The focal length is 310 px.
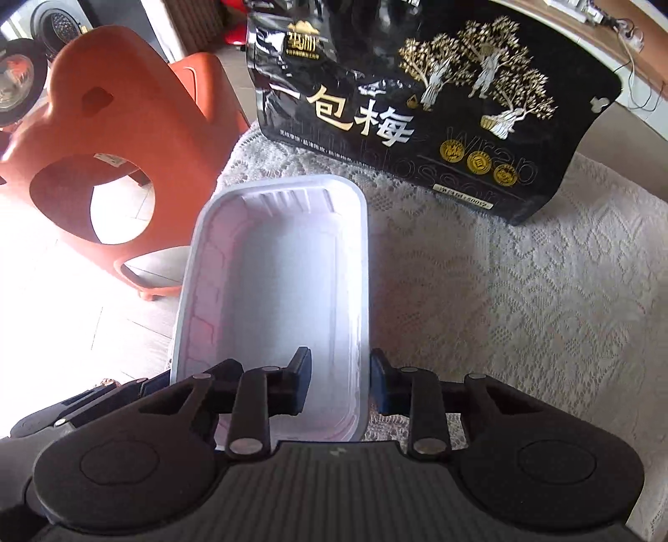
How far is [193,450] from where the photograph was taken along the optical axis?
1.99 inches

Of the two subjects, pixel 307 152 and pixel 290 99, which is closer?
pixel 290 99

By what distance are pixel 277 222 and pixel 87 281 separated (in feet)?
2.64

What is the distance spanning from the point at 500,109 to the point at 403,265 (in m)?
0.13

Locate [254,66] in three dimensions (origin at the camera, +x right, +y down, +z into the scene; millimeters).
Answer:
(-62, -160, 186)

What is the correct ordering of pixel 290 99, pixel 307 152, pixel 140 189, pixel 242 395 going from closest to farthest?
pixel 242 395, pixel 290 99, pixel 307 152, pixel 140 189

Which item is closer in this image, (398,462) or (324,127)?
(398,462)

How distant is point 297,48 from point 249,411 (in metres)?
0.20

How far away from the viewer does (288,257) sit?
225 mm

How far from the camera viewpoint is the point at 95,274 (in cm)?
68.3

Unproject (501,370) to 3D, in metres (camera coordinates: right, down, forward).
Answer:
(0.121, 0.066, 0.203)

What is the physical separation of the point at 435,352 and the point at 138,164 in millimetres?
365

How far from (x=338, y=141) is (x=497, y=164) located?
0.12m

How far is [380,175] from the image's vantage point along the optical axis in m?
0.25

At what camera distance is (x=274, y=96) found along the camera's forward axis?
206 millimetres

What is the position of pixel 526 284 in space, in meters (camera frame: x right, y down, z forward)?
(0.153, 0.003, 0.220)

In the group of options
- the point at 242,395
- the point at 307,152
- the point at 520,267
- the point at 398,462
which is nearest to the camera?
the point at 398,462

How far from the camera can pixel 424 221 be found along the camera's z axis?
0.773 ft

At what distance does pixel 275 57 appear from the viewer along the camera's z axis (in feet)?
0.56

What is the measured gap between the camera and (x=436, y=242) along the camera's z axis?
9.11 inches

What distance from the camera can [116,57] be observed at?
174mm

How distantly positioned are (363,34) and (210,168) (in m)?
0.31

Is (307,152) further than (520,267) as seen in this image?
Yes
